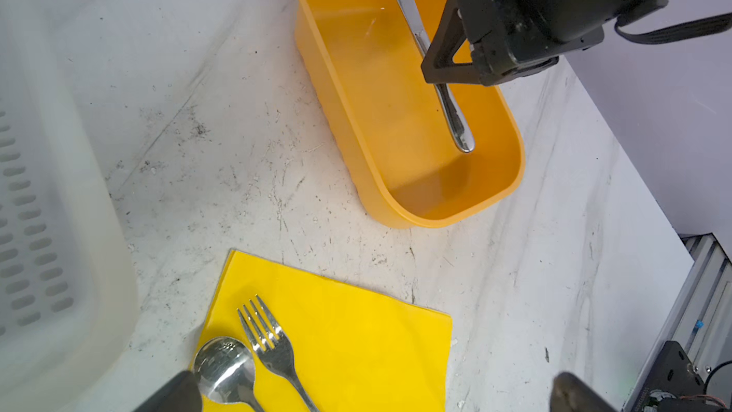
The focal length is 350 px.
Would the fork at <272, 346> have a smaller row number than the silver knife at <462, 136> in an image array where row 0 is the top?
No
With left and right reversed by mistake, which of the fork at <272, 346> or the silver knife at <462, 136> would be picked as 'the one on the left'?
The silver knife
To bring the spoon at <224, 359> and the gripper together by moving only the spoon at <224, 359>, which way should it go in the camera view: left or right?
Right
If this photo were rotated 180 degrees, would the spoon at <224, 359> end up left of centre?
No
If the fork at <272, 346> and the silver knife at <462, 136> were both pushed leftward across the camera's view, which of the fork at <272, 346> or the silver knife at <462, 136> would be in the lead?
The fork
